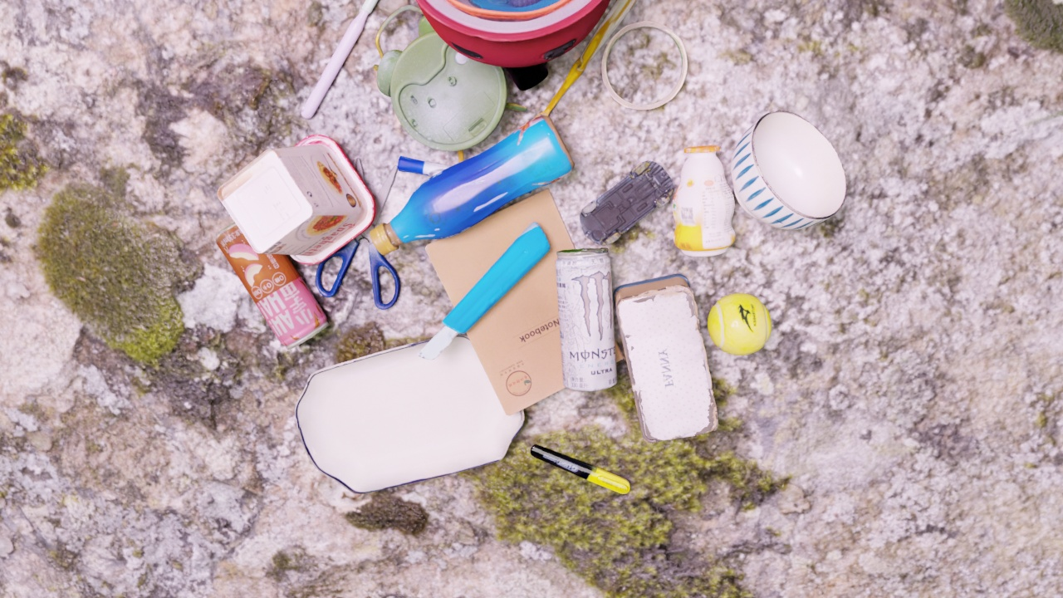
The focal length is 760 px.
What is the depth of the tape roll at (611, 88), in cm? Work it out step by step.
Edges: (644, 20), (644, 111)
Physical size ≈ 9.2 cm
Size in pixels = 111 - 20 = 91 px
Distance from the camera = focal length × physical size / size in pixels = 760 × 9.2 / 91 = 76.8 cm
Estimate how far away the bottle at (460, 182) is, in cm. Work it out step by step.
Edges: (373, 243), (562, 139)
Physical size ≈ 21.9 cm
Size in pixels = √((562 - 373)² + (243 - 139)²) = 216 px
Distance from the camera = focal length × physical size / size in pixels = 760 × 21.9 / 216 = 77.1 cm
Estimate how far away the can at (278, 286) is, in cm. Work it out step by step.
Edges: (235, 225), (309, 339)
Physical size ≈ 15.1 cm
Size in pixels = √((309 - 235)² + (339 - 225)²) = 136 px
Distance from the camera = focal length × physical size / size in pixels = 760 × 15.1 / 136 = 84.4 cm
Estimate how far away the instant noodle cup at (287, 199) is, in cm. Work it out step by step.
Edges: (247, 242), (354, 166)
Physical size ≈ 13.4 cm
Size in pixels = √((354 - 247)² + (242 - 166)²) = 131 px
Distance from the camera = focal length × physical size / size in pixels = 760 × 13.4 / 131 = 77.7 cm
